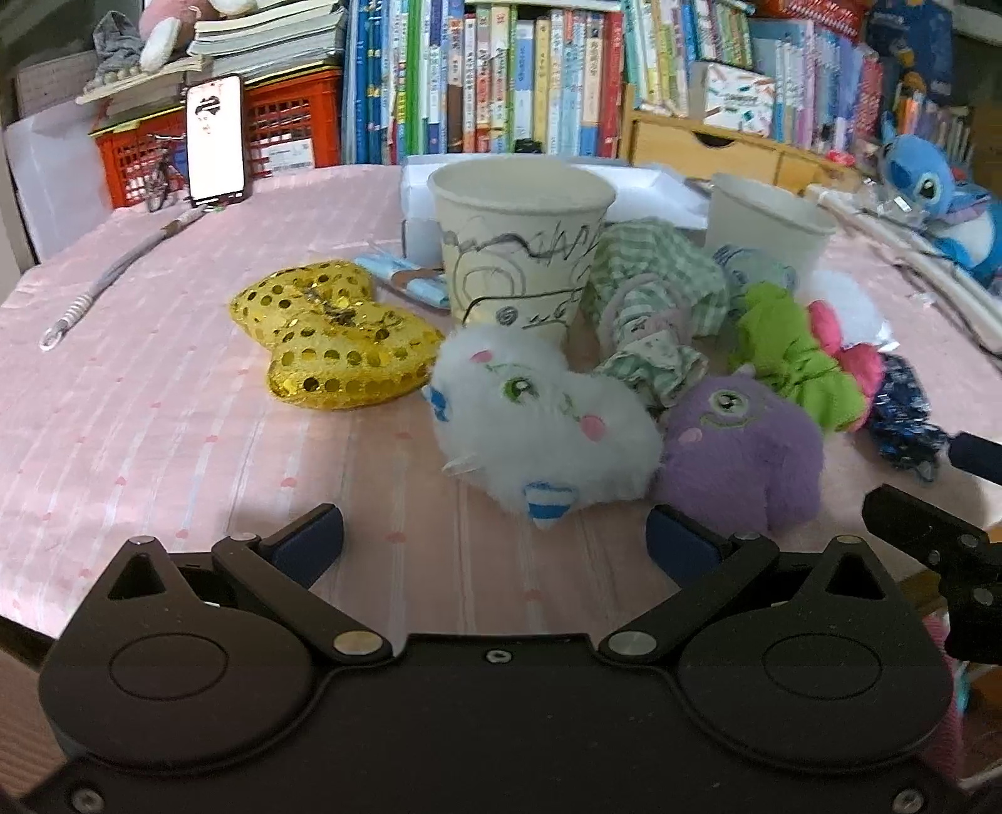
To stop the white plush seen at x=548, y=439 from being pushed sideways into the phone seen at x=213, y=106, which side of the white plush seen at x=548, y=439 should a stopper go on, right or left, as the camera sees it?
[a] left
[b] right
a

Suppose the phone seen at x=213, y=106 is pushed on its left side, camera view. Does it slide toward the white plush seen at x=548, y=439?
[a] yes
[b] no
a

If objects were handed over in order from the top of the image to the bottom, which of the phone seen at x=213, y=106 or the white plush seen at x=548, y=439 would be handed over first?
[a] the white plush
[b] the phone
b

